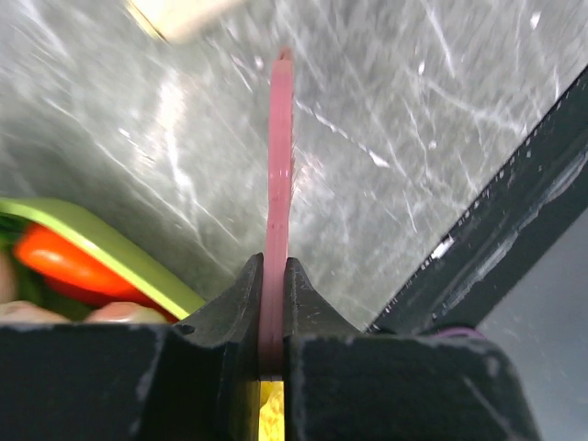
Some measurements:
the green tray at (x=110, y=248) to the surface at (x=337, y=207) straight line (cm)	20.5
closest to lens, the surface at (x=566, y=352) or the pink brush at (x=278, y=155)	pink brush at (x=278, y=155)
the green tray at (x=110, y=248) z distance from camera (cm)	27.7
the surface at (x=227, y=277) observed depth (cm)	37.1
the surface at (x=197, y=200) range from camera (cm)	33.6
